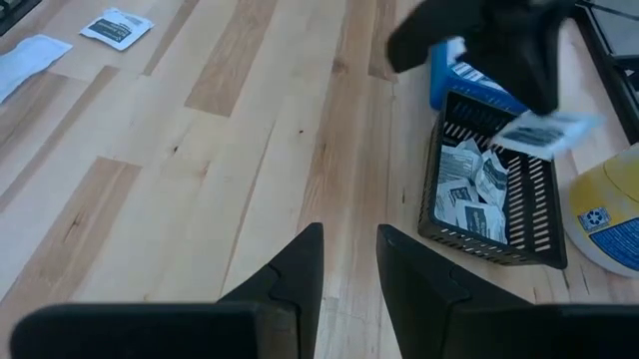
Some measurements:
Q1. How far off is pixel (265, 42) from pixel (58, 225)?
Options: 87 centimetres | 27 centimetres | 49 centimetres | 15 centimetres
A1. 27 centimetres

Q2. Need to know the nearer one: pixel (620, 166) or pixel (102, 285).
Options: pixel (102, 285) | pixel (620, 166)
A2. pixel (102, 285)

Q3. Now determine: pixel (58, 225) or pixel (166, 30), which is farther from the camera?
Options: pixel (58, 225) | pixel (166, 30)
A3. pixel (166, 30)

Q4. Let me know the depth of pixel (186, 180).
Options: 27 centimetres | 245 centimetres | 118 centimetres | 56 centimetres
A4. 27 centimetres

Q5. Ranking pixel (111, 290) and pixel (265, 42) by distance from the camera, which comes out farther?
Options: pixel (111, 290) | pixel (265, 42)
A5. pixel (265, 42)

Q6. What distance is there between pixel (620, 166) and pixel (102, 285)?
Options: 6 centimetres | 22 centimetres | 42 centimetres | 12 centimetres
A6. 42 centimetres

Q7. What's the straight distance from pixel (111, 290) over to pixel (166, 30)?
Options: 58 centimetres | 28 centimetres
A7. 28 centimetres

